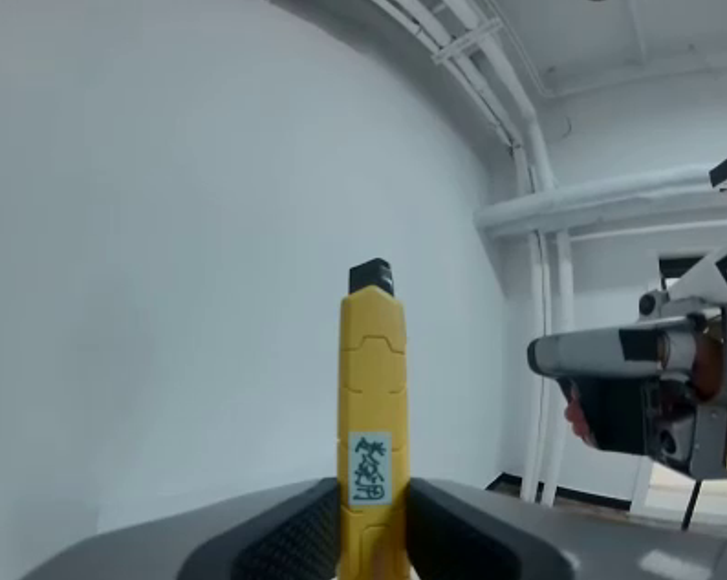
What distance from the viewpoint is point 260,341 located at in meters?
0.689

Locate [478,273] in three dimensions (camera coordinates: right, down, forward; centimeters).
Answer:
(64.6, -10.8, 150.7)

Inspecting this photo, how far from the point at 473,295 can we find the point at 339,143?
0.985m

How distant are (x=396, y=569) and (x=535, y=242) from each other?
5.889 ft

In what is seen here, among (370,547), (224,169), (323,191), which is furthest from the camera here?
(323,191)

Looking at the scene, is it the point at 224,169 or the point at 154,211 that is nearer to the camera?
the point at 154,211

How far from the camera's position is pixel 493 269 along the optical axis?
1.650 metres

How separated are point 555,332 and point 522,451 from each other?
0.817m

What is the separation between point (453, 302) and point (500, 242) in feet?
2.604

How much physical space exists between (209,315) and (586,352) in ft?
2.258

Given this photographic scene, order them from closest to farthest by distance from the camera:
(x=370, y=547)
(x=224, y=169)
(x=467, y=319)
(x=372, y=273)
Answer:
(x=370, y=547) < (x=372, y=273) < (x=224, y=169) < (x=467, y=319)

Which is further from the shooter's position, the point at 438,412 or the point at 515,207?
the point at 515,207

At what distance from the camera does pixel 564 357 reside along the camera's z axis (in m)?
0.140

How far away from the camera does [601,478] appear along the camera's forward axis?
3.316 ft

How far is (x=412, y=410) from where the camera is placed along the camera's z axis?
39.96 inches

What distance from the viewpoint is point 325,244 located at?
2.841 feet

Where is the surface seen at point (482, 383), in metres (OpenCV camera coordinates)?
(0.678, 0.511, 1.418)

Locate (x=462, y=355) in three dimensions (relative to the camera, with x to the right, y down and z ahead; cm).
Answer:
(49.7, 31.9, 130.3)

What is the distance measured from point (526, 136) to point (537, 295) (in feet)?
3.298

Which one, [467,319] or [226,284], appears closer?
[226,284]

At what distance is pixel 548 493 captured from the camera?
1.110 meters

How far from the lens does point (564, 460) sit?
1.178 metres

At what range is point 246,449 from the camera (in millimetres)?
603
